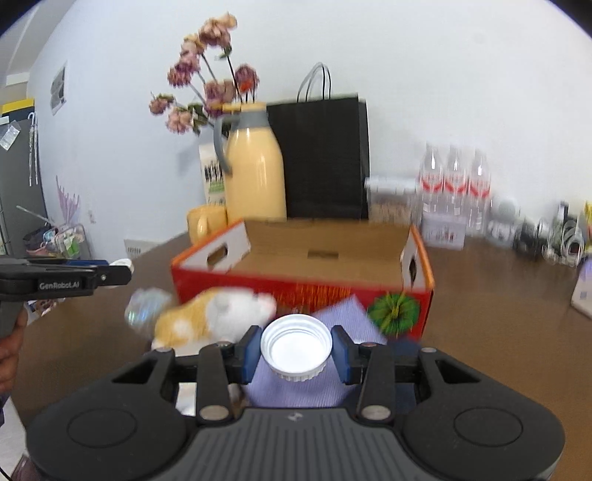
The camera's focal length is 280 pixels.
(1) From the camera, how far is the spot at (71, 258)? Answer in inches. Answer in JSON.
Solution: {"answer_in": 51.9}
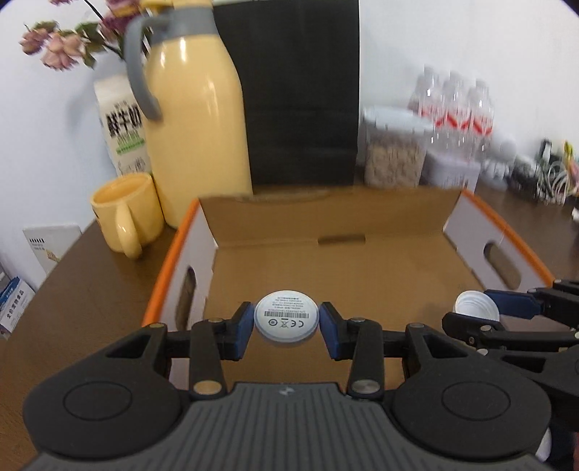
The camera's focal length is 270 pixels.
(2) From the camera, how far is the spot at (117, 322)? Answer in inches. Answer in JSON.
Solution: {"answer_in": 9.0}
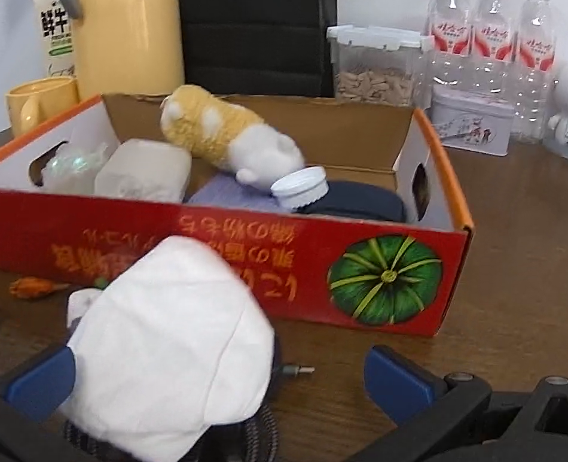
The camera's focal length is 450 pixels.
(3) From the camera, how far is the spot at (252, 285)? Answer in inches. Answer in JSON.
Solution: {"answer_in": 9.4}
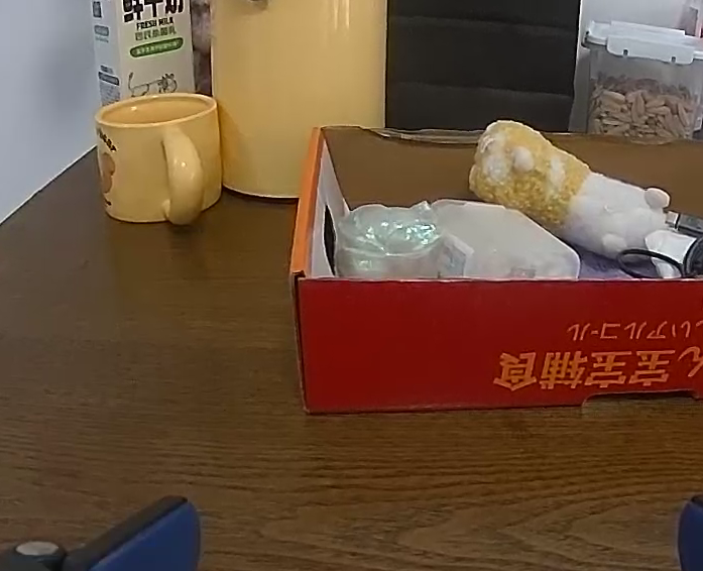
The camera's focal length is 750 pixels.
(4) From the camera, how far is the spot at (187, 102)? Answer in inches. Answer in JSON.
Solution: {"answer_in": 23.0}
